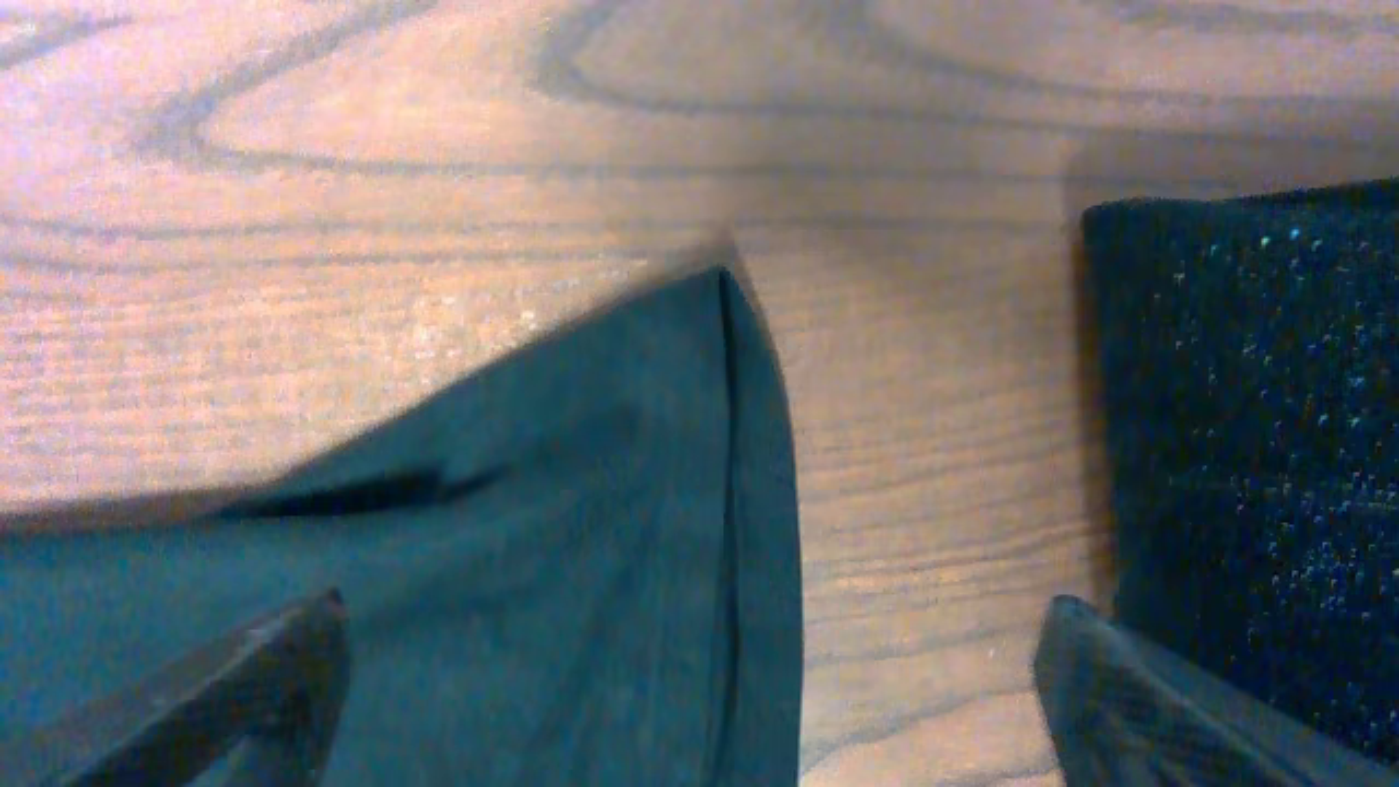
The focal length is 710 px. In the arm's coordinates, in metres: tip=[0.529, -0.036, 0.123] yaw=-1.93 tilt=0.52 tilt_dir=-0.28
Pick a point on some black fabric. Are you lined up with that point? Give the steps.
Black fabric: pixel (547, 532)
Going straight down, the gripper lands at: (712, 537)
Error right in the image ≈ -0.053 m
Error up in the image ≈ 0.000 m
Image right, in the arm's axes = (cos(yaw), sin(yaw)) = (cos(-1.93), sin(-1.93)) = (-0.352, -0.936)
Image up, in the arm's axes = (-sin(yaw), cos(yaw)) = (0.936, -0.352)
Move = error right × image right + error up × image up = -0.053 × (-0.352, -0.936) + 0.000 × (0.936, -0.352) = (0.019, 0.050) m
Target = tip + move = (0.529, -0.036) + (0.019, 0.050) = (0.548, 0.014) m
Length of the move = √(0.019² + 0.050²) = 0.053 m
Lined up (within 0.02 m)? 0.053 ≥ 0.02, so no
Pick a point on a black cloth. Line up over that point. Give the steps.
Black cloth: pixel (1247, 285)
Going straight down, the gripper lands at: (712, 537)
Error right in the image ≈ 0.135 m
Error up in the image ≈ 0.069 m
Image right, in the arm's axes = (cos(yaw), sin(yaw)) = (cos(-1.93), sin(-1.93)) = (-0.352, -0.936)
Image up, in the arm's axes = (-sin(yaw), cos(yaw)) = (0.936, -0.352)
Move = error right × image right + error up × image up = 0.135 × (-0.352, -0.936) + 0.069 × (0.936, -0.352) = (0.017, -0.151) m
Target = tip + move = (0.529, -0.036) + (0.017, -0.151) = (0.546, -0.187) m
Length of the move = √(0.017² + (-0.151)²) = 0.152 m
Lined up before moving (within 0.02 m)? 0.152 ≥ 0.02, so no
